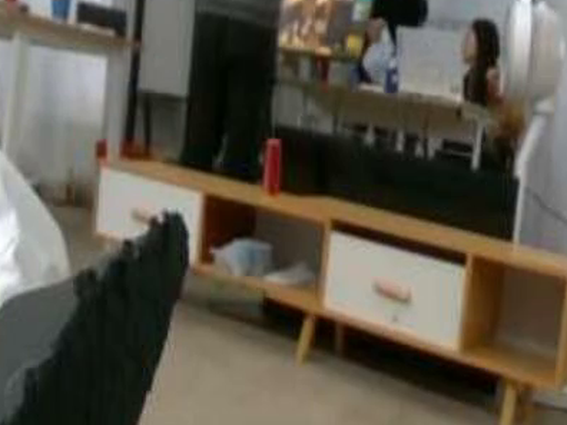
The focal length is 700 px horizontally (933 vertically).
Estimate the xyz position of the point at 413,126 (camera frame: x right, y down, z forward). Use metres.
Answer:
(0.660, -0.329, 3.454)

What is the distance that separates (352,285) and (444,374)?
0.454m

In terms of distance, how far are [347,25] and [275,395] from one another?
2014 mm

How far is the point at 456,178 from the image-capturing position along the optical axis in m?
2.179

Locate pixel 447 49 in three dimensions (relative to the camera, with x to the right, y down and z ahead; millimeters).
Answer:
(785, -587, 3238)

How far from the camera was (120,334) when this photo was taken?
0.108 m

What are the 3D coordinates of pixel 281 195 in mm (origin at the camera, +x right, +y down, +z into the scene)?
(7, -45, 2343)

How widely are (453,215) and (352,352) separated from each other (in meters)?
0.515

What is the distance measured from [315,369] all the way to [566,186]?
3.071 m

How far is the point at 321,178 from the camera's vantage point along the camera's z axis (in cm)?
243.9

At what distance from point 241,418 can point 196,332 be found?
2.045 ft

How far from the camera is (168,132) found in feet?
15.149

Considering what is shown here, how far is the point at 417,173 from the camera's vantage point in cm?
225.1

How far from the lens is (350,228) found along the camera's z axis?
6.961ft

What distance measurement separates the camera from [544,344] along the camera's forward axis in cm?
198.8

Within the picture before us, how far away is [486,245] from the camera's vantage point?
1922 mm

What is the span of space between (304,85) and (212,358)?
68.42 inches

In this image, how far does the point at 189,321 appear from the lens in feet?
8.081
